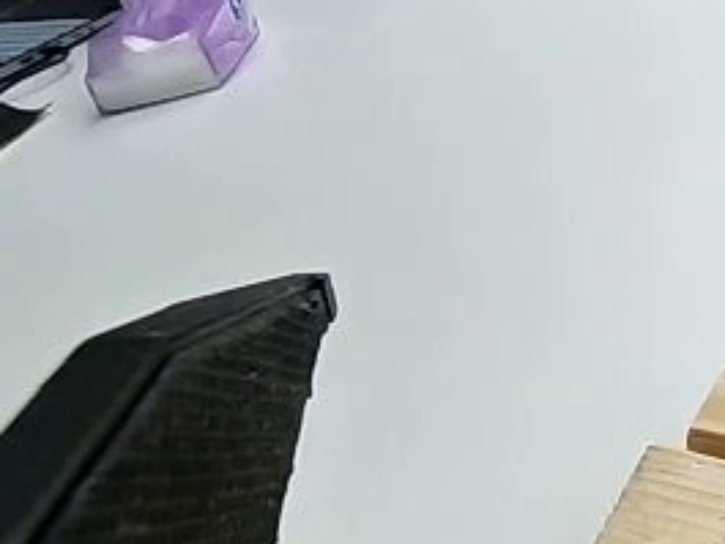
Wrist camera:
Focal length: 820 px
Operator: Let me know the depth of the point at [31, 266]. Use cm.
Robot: 50.1 cm
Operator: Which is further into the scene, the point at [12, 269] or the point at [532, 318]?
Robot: the point at [12, 269]
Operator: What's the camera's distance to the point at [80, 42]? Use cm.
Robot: 85.0 cm
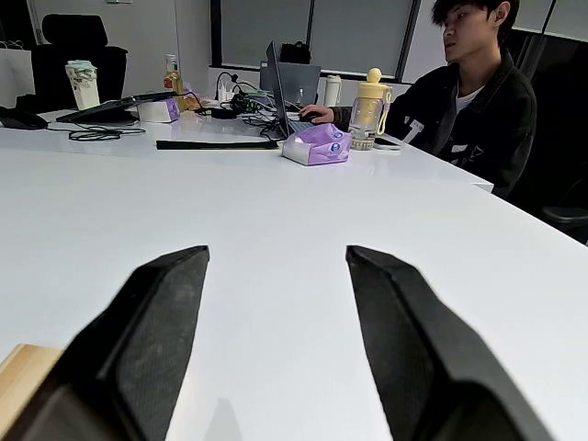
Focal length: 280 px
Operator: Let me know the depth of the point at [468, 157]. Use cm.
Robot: 84.4 cm
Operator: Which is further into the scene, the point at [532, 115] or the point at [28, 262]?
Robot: the point at [532, 115]
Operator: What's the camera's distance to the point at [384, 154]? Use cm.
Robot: 70.9 cm
